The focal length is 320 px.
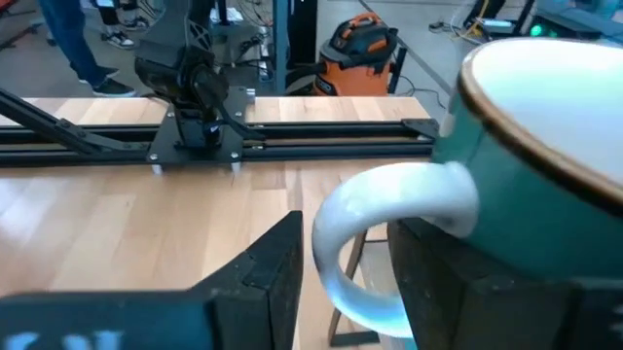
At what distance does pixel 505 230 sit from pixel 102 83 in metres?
2.78

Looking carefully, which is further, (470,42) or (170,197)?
(470,42)

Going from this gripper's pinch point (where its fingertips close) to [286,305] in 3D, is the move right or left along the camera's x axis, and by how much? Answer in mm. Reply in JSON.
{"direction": "left", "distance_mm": 17}

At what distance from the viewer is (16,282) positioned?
0.993 ft

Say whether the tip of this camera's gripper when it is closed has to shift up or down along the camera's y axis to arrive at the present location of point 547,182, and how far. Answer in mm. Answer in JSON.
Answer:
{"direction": "up", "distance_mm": 17}

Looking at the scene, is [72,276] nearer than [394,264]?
No

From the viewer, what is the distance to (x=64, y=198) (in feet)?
1.26

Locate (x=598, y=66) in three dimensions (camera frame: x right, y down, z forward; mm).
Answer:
(91, -35, 100)

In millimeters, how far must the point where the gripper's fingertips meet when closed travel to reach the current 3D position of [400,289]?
28

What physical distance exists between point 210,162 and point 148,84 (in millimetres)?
120

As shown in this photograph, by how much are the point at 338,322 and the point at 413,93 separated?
7.557 ft

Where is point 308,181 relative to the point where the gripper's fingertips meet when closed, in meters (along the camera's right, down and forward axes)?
(-0.016, -0.010, 0.327)

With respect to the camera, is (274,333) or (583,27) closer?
(274,333)

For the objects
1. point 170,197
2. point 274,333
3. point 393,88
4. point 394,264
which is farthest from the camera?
point 393,88

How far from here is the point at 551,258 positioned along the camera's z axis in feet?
0.20

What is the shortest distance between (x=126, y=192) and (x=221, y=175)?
0.390ft

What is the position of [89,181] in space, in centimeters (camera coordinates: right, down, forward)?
(-29.0, 0.8, 40.9)

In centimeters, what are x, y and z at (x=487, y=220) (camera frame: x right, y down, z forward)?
(4.0, 1.0, 7.2)

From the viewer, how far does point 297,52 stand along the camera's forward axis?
2168 mm

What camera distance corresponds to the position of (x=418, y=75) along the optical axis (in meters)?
2.59

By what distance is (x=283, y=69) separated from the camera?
1.75 meters

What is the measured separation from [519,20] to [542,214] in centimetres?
393.2

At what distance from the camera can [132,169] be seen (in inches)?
16.92

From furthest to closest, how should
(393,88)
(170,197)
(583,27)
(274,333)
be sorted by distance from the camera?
(583,27)
(393,88)
(170,197)
(274,333)

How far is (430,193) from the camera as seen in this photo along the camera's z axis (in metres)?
0.07

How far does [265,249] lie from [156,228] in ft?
1.08

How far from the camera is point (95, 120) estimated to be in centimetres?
51.2
